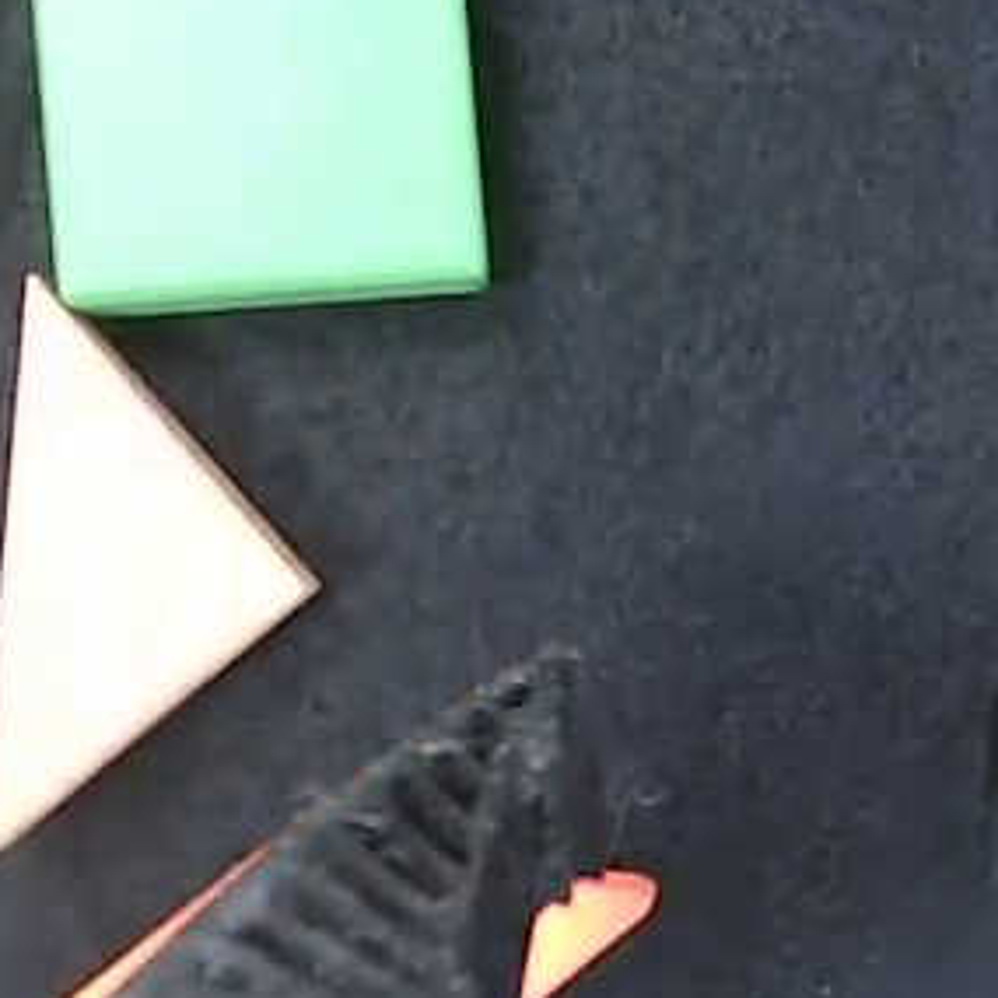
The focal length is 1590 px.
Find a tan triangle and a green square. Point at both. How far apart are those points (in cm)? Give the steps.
Tan triangle: at (141, 576), depth ≈ 13.6 cm
Green square: at (250, 40), depth ≈ 13.6 cm
Difference across the image ≈ 4.7 cm
Depth difference = 13.6 - 13.6 = 0.0 cm
Straight-line distance = sqrt(difference across the image^2 + depth difference^2) = sqrt(4.7^2 + 0.0^2) = 4.7 cm
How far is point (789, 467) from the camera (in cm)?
15.0
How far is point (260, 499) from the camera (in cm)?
14.4
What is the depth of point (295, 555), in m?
0.144
